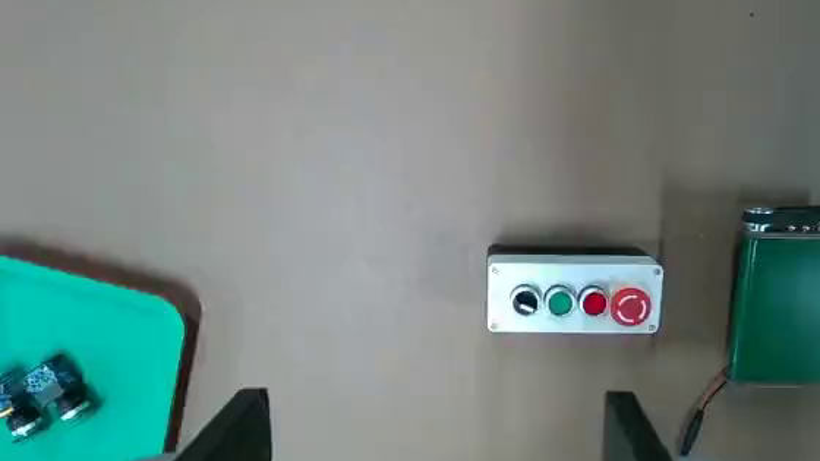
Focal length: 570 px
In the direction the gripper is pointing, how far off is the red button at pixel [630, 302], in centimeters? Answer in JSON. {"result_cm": 37.9}
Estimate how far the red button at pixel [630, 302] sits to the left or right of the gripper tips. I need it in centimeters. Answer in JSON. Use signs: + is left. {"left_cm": -15.3}
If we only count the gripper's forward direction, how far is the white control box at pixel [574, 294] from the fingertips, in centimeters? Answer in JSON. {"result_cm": 39.1}
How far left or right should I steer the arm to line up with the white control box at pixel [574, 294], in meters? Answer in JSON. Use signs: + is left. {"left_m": -0.102}
